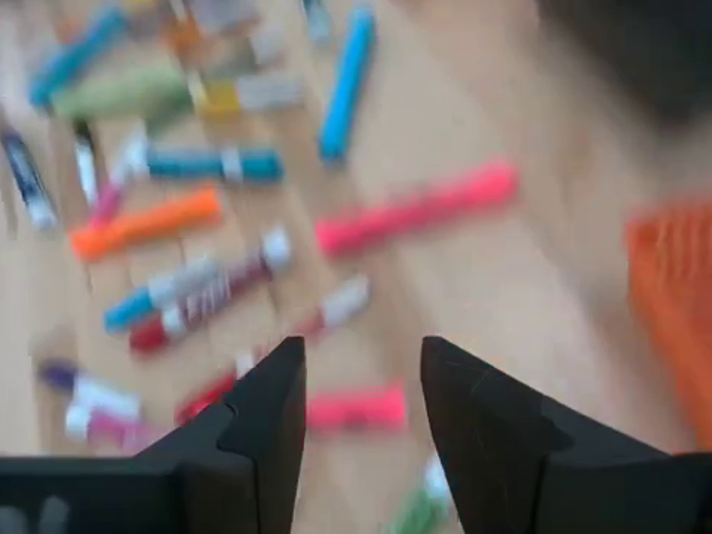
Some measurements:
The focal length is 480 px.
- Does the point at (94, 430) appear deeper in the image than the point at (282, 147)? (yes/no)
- No
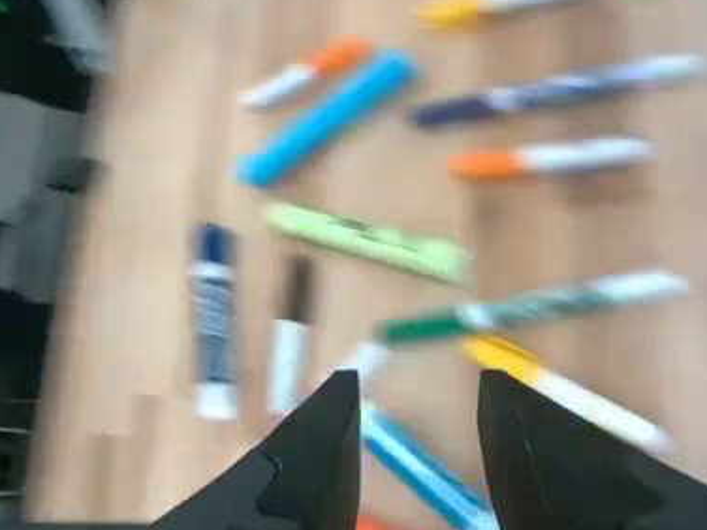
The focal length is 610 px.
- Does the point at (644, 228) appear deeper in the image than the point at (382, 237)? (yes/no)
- No
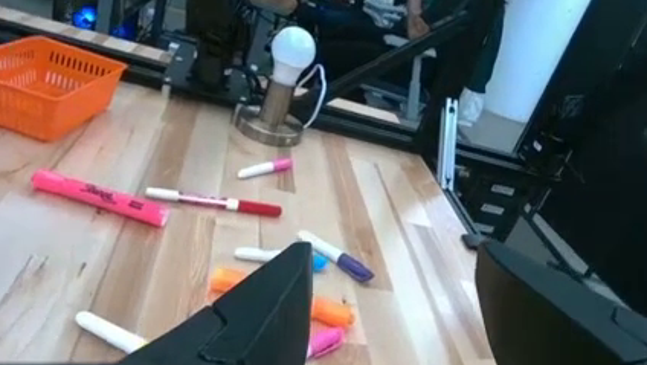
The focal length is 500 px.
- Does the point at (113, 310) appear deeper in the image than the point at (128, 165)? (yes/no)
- No
